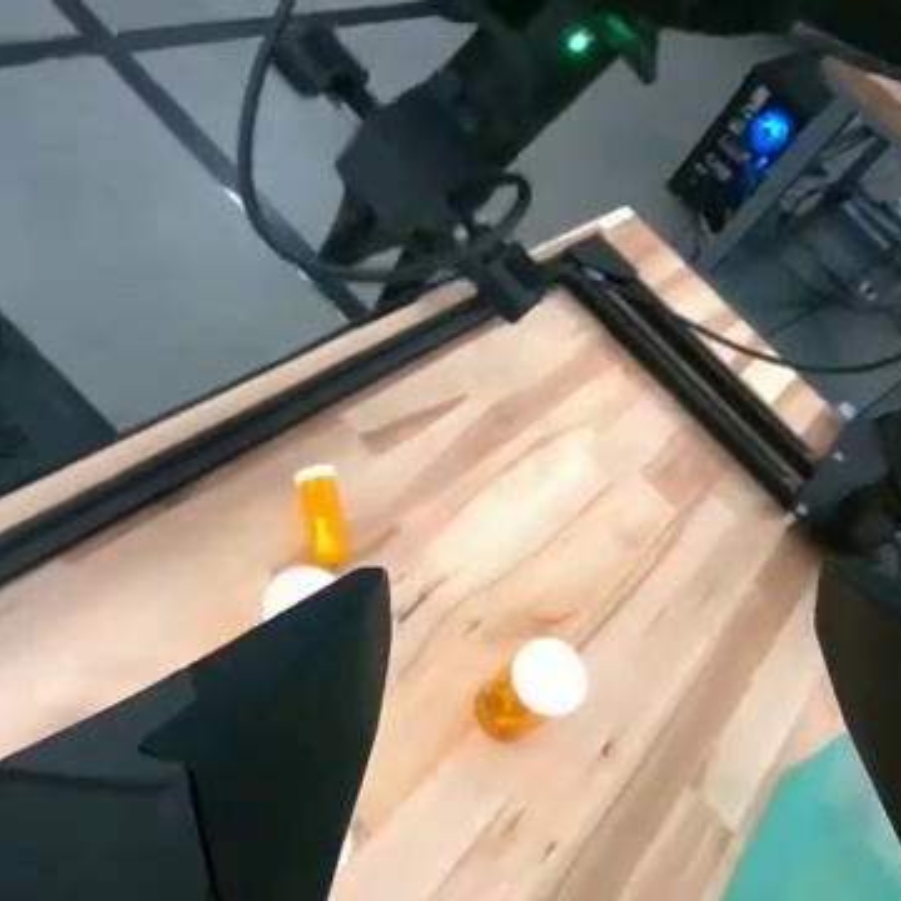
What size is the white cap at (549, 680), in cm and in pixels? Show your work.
Actual size ≈ 4.4 cm
Opposite edges: (549, 639), (549, 717)
Apparent size = 717 − 639 = 78 px
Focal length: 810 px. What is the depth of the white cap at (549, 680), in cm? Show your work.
Distance = focal length × actual size ÷ apparent size = 810 × 4.4 ÷ 78 = 45.7 cm
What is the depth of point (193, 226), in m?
1.718
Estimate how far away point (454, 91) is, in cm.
38.7
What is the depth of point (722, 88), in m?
3.523
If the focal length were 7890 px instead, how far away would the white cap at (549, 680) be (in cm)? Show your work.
Distance = focal length × actual size ÷ apparent size = 7890 × 4.4 ÷ 78 = 445.1 cm
